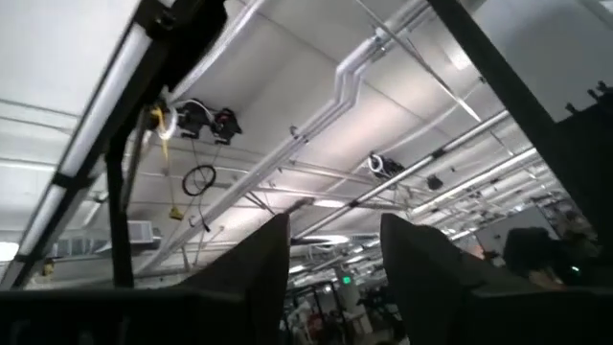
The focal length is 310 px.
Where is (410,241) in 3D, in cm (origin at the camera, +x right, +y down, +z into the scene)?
(2.7, 1.7, 8.2)

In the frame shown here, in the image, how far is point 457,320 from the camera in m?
0.062

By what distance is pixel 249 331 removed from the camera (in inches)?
2.38

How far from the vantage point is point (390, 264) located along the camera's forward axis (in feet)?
0.310

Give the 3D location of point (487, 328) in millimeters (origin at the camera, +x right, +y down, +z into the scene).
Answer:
(31, 26, 53)

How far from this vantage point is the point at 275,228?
91mm

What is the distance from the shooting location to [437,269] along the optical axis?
69mm

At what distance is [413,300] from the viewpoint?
0.081 metres

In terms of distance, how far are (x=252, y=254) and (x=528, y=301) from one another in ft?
0.179

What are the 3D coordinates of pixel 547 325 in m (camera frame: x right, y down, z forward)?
(0.032, 0.020, 0.041)

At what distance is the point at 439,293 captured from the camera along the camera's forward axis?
0.224 ft

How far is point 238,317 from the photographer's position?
54 mm

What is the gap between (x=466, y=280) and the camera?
0.201 ft
